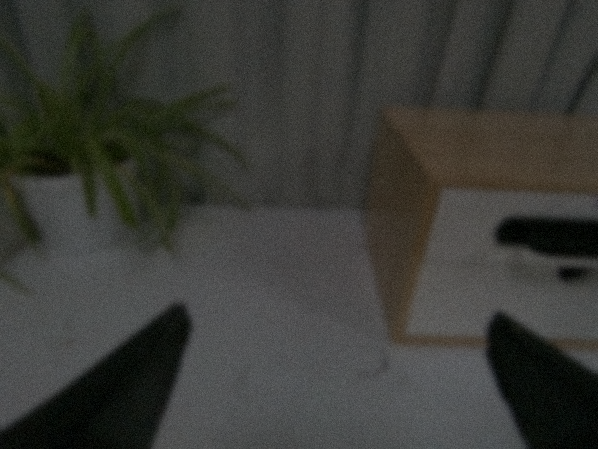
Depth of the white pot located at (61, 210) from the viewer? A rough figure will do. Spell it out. Five hundred six millimetres.
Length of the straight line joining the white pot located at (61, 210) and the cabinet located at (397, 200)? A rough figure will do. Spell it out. Four hundred forty-five millimetres.
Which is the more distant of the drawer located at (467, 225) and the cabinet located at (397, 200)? The cabinet.
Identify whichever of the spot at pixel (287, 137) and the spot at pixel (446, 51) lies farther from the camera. The spot at pixel (287, 137).
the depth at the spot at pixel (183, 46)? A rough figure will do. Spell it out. Five hundred sixty-one millimetres.
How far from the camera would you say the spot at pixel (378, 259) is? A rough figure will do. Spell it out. Five hundred eighteen millimetres.
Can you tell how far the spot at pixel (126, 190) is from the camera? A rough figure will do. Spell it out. Five hundred two millimetres.
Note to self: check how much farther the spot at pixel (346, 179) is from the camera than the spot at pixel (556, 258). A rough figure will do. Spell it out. Three hundred fifteen millimetres.
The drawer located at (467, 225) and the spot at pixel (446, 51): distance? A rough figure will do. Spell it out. Three hundred twenty-six millimetres.
